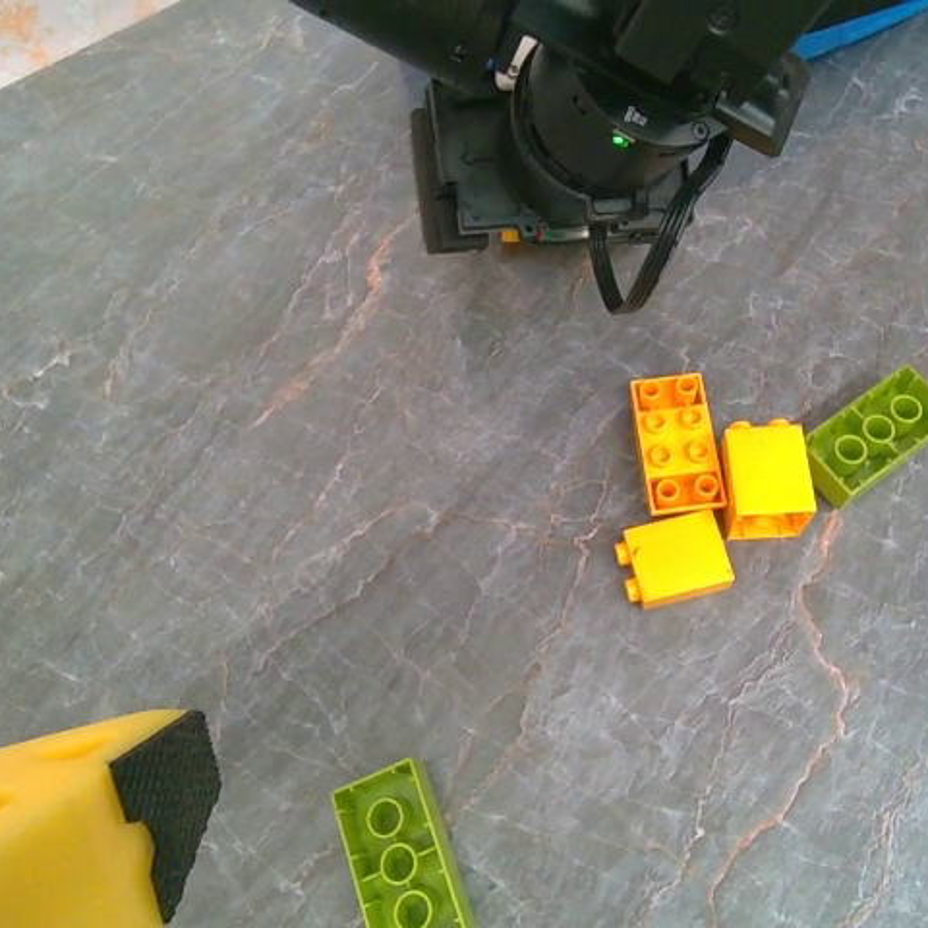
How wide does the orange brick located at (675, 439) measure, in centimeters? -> 3.4 cm
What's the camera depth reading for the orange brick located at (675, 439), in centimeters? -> 32.7 cm
